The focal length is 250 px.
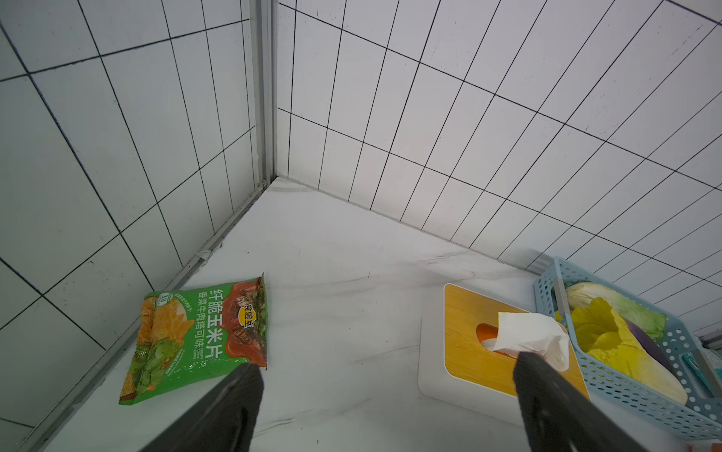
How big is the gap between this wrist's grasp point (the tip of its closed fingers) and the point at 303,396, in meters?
0.29

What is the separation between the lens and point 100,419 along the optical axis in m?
0.27

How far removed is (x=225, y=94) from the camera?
0.41 meters

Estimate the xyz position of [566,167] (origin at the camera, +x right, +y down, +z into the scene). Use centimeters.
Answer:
(35.9, -10.5, 47.4)

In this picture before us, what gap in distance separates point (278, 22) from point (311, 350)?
49.6cm

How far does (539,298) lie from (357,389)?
16.88 inches

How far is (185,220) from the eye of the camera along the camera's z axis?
1.321ft

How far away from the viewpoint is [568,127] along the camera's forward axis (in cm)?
43.4

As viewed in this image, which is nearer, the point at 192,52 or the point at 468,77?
the point at 192,52

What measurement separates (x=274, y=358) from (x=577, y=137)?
0.59m

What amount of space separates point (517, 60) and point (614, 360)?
46.3 cm

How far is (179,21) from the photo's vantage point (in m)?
0.30

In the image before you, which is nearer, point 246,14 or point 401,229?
point 246,14

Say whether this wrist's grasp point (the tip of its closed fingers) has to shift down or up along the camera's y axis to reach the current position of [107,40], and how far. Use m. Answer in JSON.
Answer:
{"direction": "up", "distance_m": 0.212}

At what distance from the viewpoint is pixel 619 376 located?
0.39m

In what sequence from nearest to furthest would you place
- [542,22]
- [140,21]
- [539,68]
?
[140,21] → [542,22] → [539,68]

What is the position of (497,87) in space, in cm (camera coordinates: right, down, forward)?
(20.4, -21.6, 41.9)

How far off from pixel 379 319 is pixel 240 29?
484 mm

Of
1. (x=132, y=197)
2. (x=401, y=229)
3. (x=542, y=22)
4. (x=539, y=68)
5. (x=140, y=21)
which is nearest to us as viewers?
(x=140, y=21)

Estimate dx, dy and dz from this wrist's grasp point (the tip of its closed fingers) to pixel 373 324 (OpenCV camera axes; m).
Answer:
(-0.001, 0.098, 0.320)

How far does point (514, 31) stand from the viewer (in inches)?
14.69

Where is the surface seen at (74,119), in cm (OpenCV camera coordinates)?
(-27.2, -9.1, 23.1)

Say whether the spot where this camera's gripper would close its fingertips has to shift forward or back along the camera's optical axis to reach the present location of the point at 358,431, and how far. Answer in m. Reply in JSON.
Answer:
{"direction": "forward", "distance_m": 0.225}

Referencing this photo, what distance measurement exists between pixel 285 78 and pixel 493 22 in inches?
14.04

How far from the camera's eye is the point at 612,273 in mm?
602

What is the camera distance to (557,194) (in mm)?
510

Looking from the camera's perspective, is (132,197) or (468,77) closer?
(132,197)
